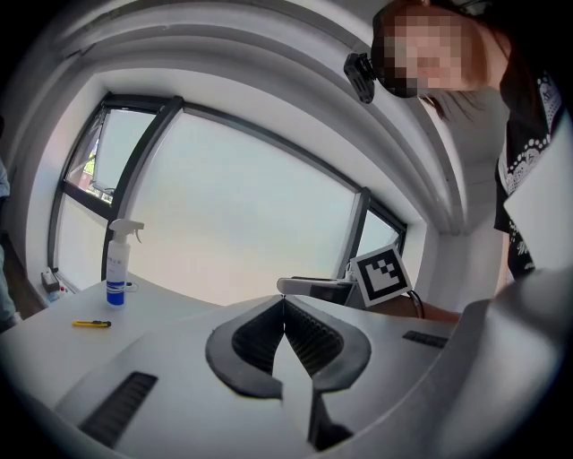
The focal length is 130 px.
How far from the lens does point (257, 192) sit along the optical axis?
2.783 feet

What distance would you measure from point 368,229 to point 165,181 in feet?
5.585

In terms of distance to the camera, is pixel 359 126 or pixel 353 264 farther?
pixel 359 126

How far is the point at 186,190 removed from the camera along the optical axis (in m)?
0.699

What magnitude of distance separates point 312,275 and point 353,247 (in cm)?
39.0

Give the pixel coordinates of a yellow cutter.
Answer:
(92, 324)

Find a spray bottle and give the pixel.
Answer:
[117,263]

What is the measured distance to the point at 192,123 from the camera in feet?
2.221

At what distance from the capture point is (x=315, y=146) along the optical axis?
32.08 inches

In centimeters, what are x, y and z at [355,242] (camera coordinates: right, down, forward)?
(57.1, 10.5, 101.0)

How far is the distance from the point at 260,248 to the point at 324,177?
74.4 cm

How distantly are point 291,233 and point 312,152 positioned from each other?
607 millimetres

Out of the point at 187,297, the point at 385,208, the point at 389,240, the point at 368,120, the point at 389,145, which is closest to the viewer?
the point at 187,297

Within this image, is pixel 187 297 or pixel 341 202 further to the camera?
pixel 341 202

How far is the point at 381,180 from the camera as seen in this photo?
2.828ft

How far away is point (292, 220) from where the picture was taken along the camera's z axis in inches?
36.68

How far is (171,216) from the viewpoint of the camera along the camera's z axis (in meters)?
0.671

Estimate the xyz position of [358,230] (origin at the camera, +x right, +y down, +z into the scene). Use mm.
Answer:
(599, 11, 1019)

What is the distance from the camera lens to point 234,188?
0.798m
